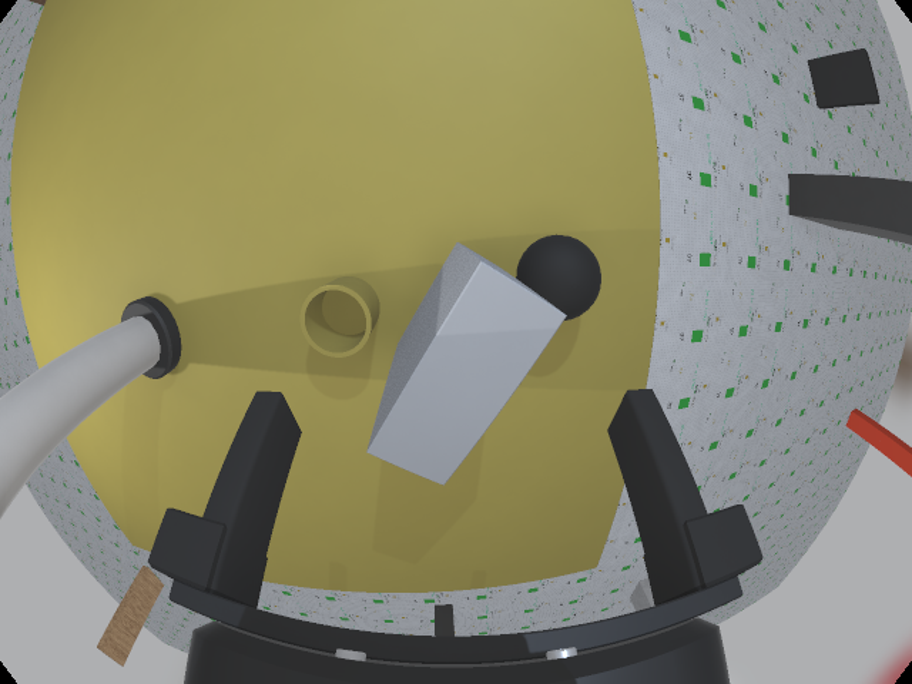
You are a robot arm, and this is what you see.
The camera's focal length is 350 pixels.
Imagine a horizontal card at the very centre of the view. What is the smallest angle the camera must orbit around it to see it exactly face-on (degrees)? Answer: 20
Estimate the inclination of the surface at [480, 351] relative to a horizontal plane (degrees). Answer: 0
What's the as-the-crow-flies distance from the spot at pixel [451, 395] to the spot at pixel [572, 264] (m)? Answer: 0.13
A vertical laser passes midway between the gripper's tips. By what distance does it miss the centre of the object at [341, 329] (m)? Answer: 0.08
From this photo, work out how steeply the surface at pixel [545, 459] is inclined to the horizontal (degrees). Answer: 0
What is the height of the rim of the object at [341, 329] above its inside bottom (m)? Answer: 0.04
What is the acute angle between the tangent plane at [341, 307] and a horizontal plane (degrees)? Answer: 0
